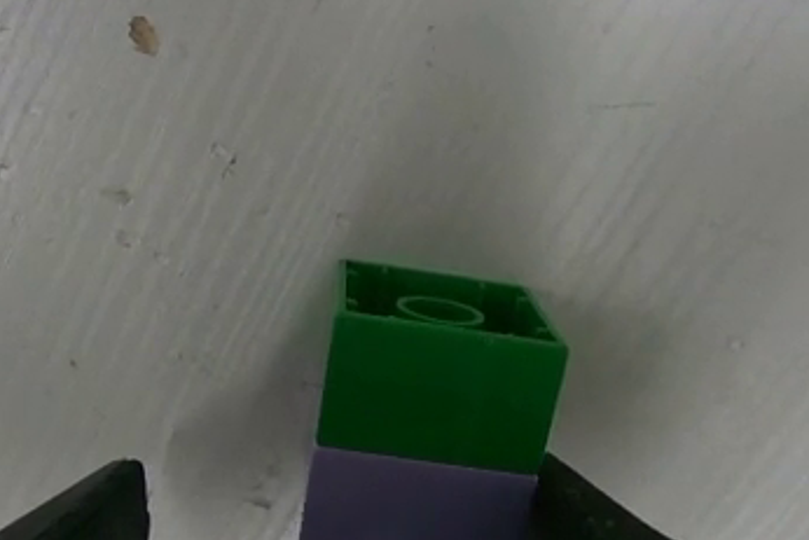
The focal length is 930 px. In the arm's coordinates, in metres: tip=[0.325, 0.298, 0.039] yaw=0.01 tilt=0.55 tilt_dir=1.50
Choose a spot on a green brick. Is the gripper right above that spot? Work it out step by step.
Green brick: pixel (445, 363)
Where the gripper would land: (332, 479)
Gap right in the image: about 0.015 m
Gap up in the image: about 0.026 m
Image right, in the arm's axes = (cos(yaw), sin(yaw)) = (cos(0.01), sin(0.01)) = (1.000, 0.010)
Image up, in the arm's axes = (-sin(yaw), cos(yaw)) = (-0.010, 1.000)
Move = gap right * image right + gap up * image up = 0.015 * (1.000, 0.010) + 0.026 * (-0.010, 1.000) = (0.015, 0.026) m
Target = tip + move = (0.325, 0.298) + (0.015, 0.026) = (0.340, 0.324) m
Distance to move = sqrt(0.015^2 + 0.026^2) = 0.030 m
Lined up (within 0.02 m)? 0.030 >= 0.02, so no
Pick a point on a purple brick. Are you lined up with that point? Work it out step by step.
Purple brick: pixel (440, 527)
Where the gripper would land: (332, 479)
Gap right in the image: about 0.015 m
Gap up in the image: about 0.002 m
Image right, in the arm's axes = (cos(yaw), sin(yaw)) = (cos(0.01), sin(0.01)) = (1.000, 0.010)
Image up, in the arm's axes = (-sin(yaw), cos(yaw)) = (-0.010, 1.000)
Move = gap right * image right + gap up * image up = 0.015 * (1.000, 0.010) + 0.002 * (-0.010, 1.000) = (0.015, 0.002) m
Target = tip + move = (0.325, 0.298) + (0.015, 0.002) = (0.340, 0.300) m
Distance to move = sqrt(0.015^2 + 0.002^2) = 0.015 m
Lined up (within 0.02 m)? 0.015 < 0.02, so yes
